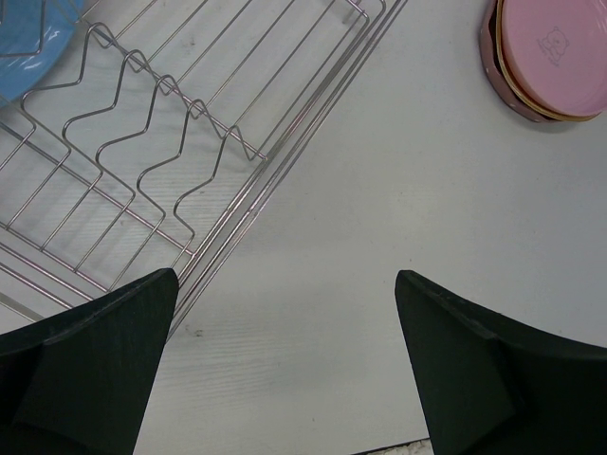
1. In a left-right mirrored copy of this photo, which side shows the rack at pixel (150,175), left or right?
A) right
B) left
A
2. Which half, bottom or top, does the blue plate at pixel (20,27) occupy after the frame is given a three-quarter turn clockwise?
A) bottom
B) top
A
